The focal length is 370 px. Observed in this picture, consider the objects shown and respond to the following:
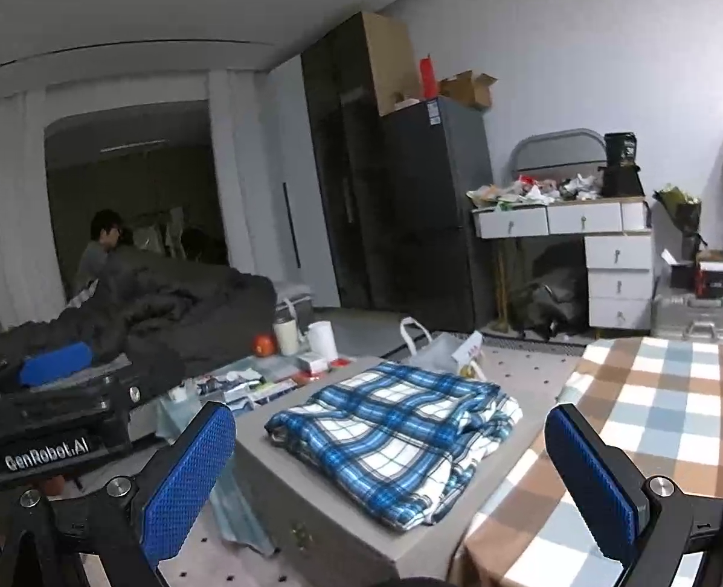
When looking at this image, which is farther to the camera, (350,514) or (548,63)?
(548,63)

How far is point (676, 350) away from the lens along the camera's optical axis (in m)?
0.42

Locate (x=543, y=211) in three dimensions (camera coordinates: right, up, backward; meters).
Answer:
(0.798, 0.365, -1.496)

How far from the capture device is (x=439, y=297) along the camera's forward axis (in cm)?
201.4

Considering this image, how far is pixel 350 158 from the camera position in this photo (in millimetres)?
2299

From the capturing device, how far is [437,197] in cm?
187.0

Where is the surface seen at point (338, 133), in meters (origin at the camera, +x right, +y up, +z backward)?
(-0.165, 1.064, -2.355)

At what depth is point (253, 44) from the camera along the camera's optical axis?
7.661 feet

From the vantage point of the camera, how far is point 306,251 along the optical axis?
285.7 centimetres

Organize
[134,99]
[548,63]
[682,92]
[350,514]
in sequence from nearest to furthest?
[350,514]
[682,92]
[548,63]
[134,99]

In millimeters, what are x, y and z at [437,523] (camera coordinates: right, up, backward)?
(60, -194, -270)

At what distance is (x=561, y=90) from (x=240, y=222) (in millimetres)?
2409

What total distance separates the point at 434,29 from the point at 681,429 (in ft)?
8.61

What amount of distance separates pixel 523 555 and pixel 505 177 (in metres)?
2.08

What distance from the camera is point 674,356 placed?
0.41m

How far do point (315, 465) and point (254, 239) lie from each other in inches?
105.91

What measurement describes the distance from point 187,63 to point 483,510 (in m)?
3.23

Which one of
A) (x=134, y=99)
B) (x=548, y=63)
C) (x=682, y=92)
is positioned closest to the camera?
(x=682, y=92)

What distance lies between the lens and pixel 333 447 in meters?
0.37

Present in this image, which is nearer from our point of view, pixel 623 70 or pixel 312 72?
pixel 623 70

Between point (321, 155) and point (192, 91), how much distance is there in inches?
52.55

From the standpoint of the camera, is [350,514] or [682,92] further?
[682,92]

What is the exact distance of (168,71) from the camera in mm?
2357
